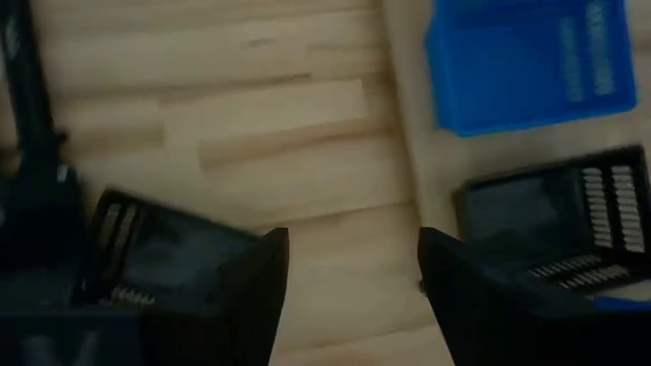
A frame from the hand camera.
I'm teleoperating. How do I nudge the gripper in its own frame to get to the loose black basket near (154, 254)? 175mm to the left, then 111mm down, then 172mm forward.
